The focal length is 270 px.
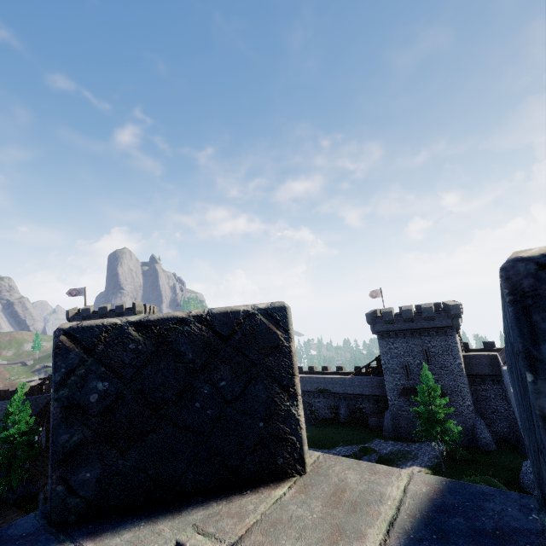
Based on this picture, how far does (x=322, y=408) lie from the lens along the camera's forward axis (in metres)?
48.4

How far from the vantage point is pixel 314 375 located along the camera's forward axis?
1961 inches

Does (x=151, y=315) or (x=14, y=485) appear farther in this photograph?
(x=14, y=485)

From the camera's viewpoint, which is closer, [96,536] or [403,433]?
[96,536]

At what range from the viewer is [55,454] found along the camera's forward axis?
1.39 meters

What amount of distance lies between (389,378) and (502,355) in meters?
15.6

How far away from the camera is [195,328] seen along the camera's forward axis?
1610 millimetres

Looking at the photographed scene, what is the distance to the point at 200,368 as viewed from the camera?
1.57 m

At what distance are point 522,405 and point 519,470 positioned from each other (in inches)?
1589

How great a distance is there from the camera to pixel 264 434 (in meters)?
1.55

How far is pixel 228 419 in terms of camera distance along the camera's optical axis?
5.06 ft

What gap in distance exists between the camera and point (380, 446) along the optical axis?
34844 mm

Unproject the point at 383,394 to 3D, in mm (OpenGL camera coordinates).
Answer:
(17085, -18801, -42219)

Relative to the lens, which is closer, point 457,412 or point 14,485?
point 14,485

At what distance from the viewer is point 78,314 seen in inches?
1758

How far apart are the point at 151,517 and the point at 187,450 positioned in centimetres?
30

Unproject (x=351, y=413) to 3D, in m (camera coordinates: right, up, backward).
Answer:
(13.11, -23.31, -45.34)

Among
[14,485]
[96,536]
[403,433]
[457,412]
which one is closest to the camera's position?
[96,536]

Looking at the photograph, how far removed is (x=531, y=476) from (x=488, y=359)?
1305 centimetres

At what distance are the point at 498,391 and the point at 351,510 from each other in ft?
149

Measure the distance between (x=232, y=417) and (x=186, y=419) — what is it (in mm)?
253

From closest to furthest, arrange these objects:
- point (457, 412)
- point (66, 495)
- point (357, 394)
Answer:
point (66, 495), point (457, 412), point (357, 394)

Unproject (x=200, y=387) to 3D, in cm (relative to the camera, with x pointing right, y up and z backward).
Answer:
(-41, -65, -155)
